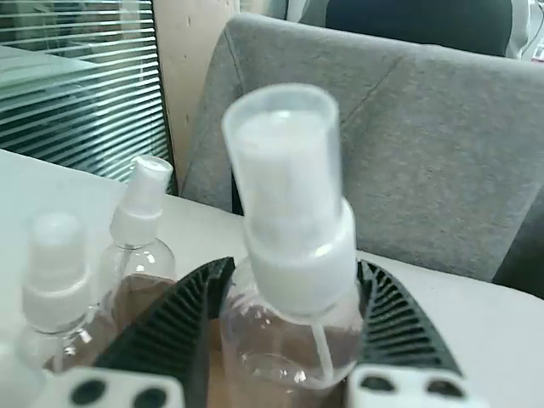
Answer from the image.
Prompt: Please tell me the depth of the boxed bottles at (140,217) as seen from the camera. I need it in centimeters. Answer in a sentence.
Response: In camera coordinates, the boxed bottles at (140,217) has a depth of 19.2 cm.

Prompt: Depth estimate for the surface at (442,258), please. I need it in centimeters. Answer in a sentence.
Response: The surface at (442,258) sits 39.4 cm from the camera.

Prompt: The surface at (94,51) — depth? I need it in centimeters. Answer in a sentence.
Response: The camera is separated from the surface at (94,51) by 97.4 cm.

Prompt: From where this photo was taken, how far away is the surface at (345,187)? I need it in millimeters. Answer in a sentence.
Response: The range from the camera to the surface at (345,187) is 396 mm.

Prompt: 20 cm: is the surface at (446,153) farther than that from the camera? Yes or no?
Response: Yes

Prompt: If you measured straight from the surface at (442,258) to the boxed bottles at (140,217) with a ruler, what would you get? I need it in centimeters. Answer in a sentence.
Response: The distance from the surface at (442,258) to the boxed bottles at (140,217) is 31.5 cm.

